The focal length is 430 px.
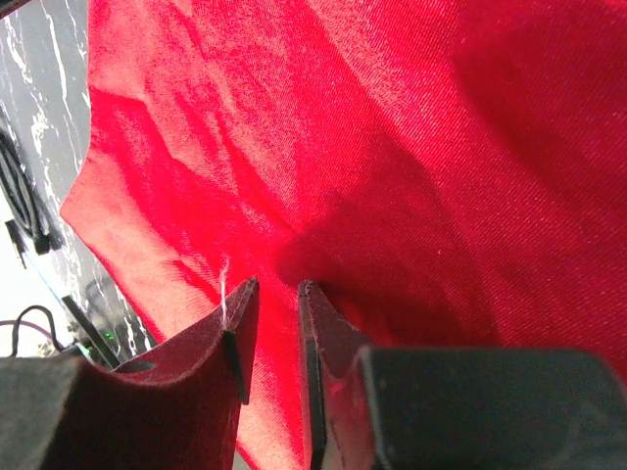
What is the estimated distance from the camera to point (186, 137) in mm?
172

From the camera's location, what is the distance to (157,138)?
0.611 feet

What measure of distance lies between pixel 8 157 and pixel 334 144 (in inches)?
18.07

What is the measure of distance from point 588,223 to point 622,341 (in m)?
0.024

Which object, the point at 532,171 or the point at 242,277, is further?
the point at 242,277

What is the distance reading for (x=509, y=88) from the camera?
0.084 meters

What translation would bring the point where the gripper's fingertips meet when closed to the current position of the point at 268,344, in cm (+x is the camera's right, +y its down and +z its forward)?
(-0.5, 2.7, 3.0)

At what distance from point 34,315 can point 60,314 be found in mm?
34

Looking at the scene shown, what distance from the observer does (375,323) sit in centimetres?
13.4

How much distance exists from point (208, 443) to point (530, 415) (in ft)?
0.197

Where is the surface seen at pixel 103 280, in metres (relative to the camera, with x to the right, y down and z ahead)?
(-0.181, 0.039, 0.356)

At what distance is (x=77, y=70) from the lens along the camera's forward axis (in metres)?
0.235

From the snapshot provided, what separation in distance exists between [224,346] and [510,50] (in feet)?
0.272

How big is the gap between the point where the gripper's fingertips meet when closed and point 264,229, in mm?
23

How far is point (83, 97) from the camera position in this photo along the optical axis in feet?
0.796

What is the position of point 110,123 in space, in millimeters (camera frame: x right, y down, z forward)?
(-102, -56, 209)

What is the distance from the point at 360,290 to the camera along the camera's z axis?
0.436ft

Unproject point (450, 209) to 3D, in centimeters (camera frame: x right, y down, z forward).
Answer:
(3.2, -0.6, 10.3)

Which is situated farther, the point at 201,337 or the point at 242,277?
the point at 242,277

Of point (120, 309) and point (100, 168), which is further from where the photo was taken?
point (120, 309)

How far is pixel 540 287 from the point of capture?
3.73 inches

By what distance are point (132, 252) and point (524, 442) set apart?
240mm

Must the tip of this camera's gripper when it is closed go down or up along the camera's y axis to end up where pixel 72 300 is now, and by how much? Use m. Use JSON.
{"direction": "down", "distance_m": 0.060}

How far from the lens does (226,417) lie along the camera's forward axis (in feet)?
0.312

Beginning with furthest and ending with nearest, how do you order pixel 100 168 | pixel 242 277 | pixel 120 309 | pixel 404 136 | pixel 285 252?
pixel 120 309 → pixel 100 168 → pixel 242 277 → pixel 285 252 → pixel 404 136

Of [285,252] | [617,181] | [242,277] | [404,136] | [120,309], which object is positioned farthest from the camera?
[120,309]

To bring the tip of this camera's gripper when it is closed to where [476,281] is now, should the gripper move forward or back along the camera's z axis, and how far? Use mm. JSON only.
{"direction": "back", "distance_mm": 43}
